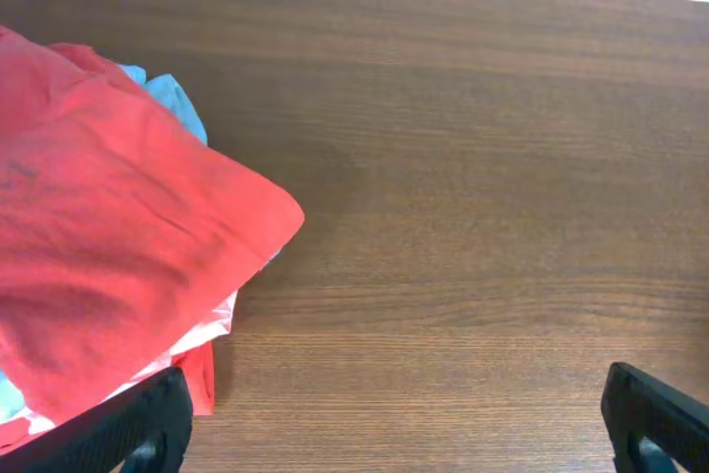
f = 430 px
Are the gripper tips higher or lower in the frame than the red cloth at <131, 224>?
lower

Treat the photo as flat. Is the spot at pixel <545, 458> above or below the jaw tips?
below

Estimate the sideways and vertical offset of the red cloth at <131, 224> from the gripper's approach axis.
left 146 mm, down 23 mm

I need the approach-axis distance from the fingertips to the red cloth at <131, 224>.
140 mm

